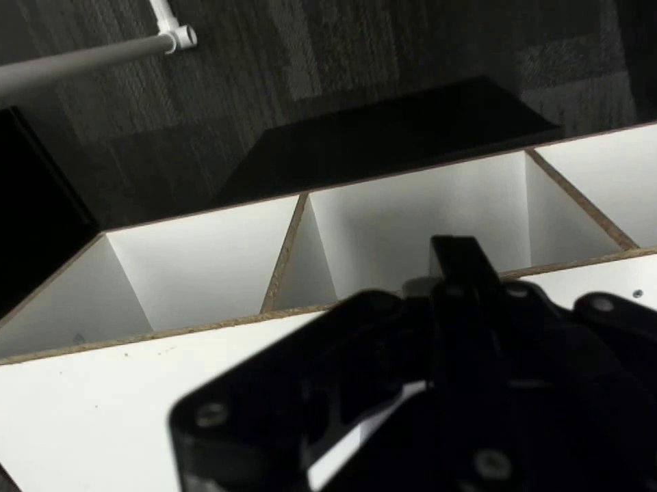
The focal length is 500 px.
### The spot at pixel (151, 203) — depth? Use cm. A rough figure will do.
The spot at pixel (151, 203) appears at a camera distance of 133 cm.

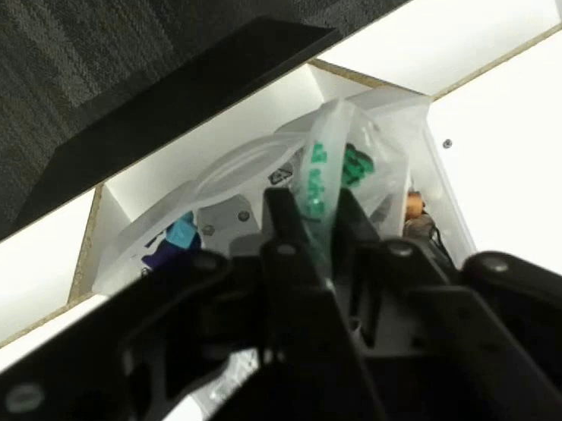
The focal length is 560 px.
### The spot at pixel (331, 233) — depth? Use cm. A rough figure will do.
The spot at pixel (331, 233) appears at a camera distance of 16 cm.

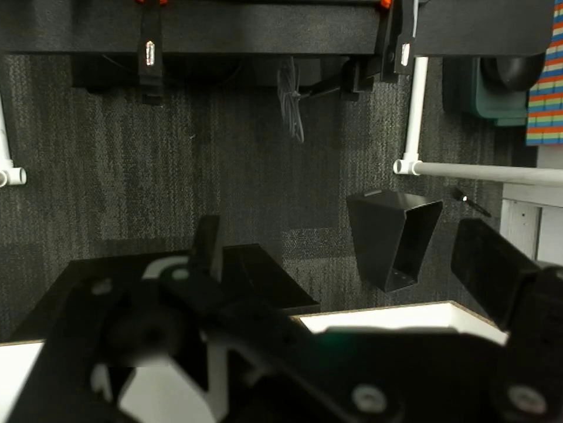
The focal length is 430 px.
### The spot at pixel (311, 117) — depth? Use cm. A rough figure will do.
The spot at pixel (311, 117) appears at a camera distance of 125 cm.

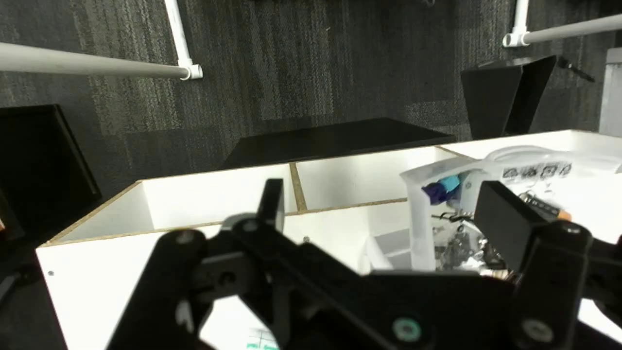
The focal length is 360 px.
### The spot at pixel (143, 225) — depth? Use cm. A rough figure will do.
The spot at pixel (143, 225) appears at a camera distance of 67 cm.

